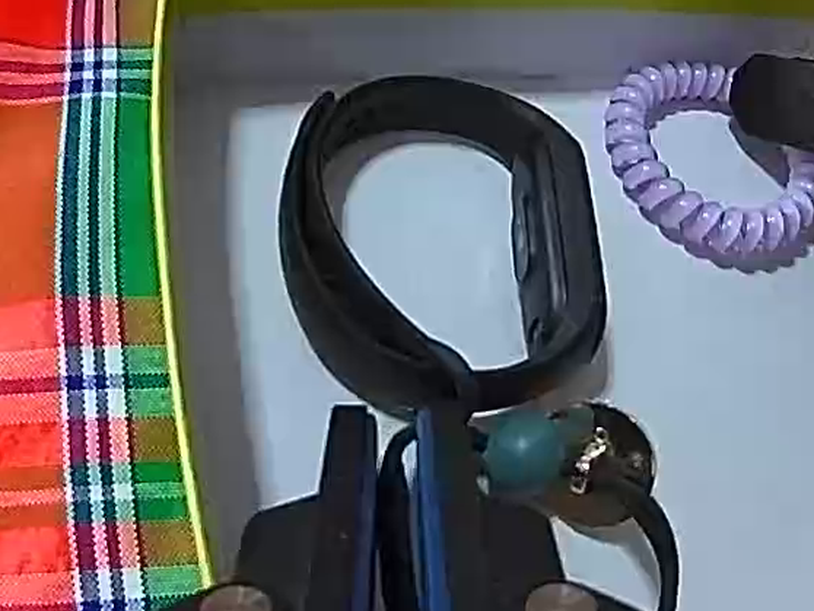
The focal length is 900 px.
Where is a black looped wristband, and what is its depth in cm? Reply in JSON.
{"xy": [359, 331], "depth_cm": 13.4}
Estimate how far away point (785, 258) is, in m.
0.182
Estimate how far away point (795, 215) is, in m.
0.182
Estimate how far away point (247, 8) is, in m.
0.157
